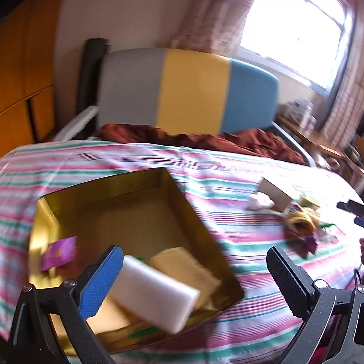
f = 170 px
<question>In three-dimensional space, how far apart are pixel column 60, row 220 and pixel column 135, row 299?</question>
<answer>Roughly 23.2 cm in a straight line.</answer>
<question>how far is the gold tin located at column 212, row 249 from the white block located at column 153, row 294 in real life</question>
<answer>Close to 11.5 cm.</answer>
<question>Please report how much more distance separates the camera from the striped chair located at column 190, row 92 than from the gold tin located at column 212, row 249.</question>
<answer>Looks like 65.5 cm.</answer>
